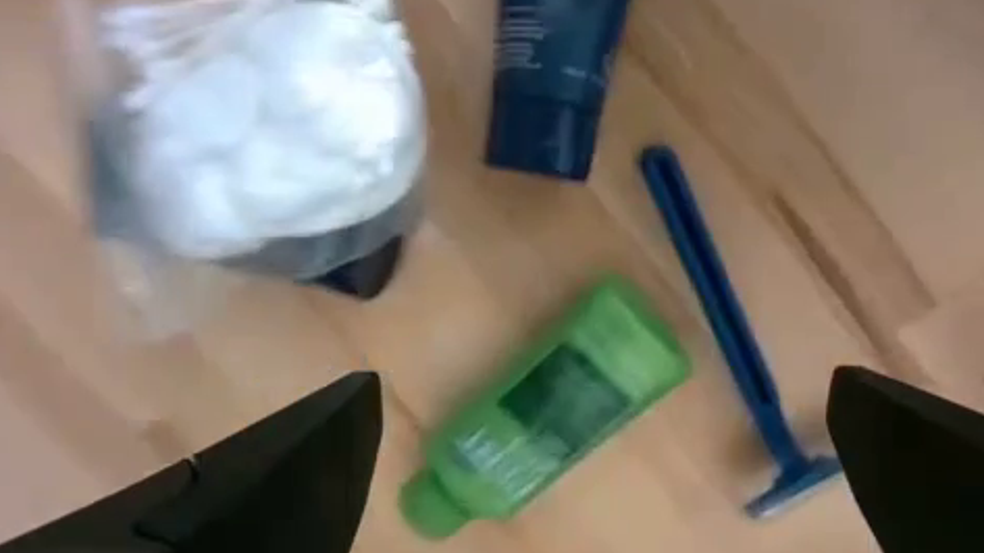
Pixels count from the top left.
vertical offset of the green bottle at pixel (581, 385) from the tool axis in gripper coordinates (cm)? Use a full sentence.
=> In the gripper's frame, the vertical correction needed to align with the green bottle at pixel (581, 385) is 3.6 cm down.
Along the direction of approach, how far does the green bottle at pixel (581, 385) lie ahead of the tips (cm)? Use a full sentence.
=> Only counting the approach direction, the green bottle at pixel (581, 385) is forward of the fingertip plane by 7.3 cm.
